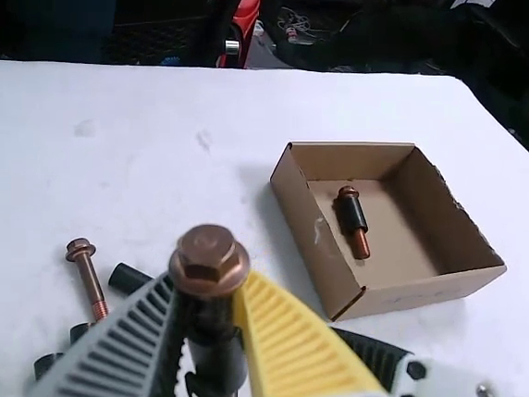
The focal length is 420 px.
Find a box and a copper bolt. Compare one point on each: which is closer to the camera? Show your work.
Box: at (307, 231), depth ≈ 34.2 cm
Copper bolt: at (208, 259), depth ≈ 10.9 cm
Depths: 10.9 < 34.2
Closer to the camera: copper bolt
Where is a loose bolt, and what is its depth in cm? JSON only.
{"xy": [85, 274], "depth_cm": 28.1}
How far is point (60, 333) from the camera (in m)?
0.263
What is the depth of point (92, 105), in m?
0.399
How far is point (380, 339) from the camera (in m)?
0.324
